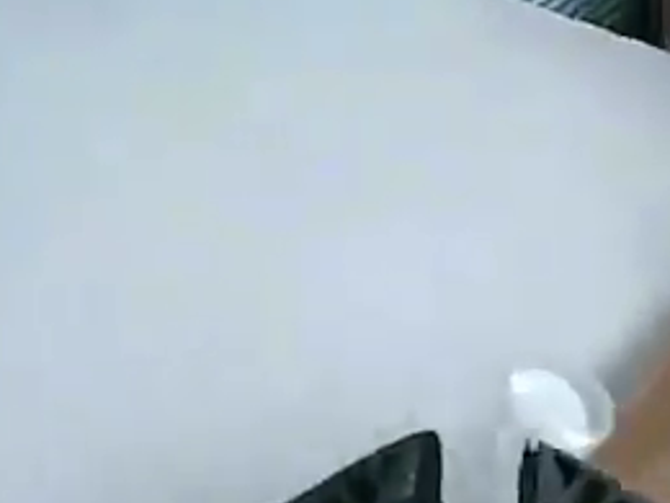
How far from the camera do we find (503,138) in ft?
1.766

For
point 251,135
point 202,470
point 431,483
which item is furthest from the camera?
point 251,135

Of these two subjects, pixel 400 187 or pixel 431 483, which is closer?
pixel 431 483

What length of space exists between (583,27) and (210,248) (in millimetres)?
223

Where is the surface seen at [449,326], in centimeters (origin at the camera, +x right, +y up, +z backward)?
(4.6, -3.0, -46.5)

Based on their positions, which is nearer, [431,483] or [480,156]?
[431,483]

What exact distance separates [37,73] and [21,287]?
0.149m

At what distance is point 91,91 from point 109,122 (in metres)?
0.028

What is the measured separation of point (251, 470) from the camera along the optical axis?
43.2cm

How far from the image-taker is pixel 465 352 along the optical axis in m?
0.454

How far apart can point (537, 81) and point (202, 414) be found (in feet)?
0.770

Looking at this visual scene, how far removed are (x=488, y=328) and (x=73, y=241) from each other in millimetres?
190

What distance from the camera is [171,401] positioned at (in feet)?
1.511

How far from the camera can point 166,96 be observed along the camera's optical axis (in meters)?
0.593

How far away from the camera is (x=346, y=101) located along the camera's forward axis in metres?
0.573

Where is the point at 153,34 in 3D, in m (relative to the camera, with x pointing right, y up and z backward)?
(-0.093, 0.112, -0.632)

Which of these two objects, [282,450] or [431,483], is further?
[282,450]

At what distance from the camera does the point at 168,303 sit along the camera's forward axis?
497 millimetres

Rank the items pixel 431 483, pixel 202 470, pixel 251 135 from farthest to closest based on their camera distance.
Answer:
pixel 251 135, pixel 202 470, pixel 431 483

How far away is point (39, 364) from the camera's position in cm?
48.3

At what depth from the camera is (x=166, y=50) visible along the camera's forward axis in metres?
0.619

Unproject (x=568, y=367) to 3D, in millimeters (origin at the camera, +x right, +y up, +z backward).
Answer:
(89, -45, -441)

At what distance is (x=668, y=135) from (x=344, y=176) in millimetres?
151
